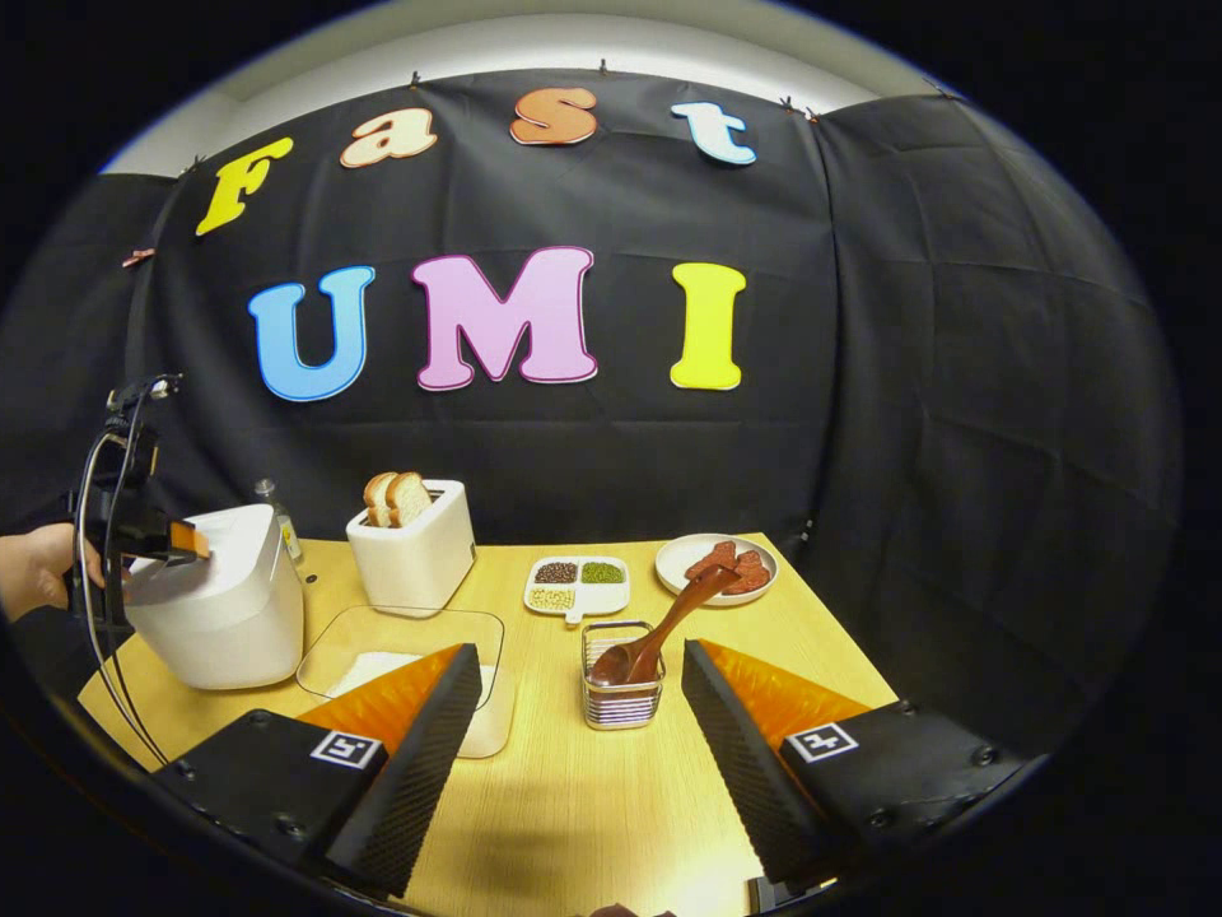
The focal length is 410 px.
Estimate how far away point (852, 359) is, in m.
0.756
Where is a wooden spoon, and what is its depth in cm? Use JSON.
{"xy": [623, 666], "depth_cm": 34.0}
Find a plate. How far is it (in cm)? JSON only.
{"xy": [572, 600], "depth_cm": 56.4}
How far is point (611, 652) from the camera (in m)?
0.358
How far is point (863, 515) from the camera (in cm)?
74.6
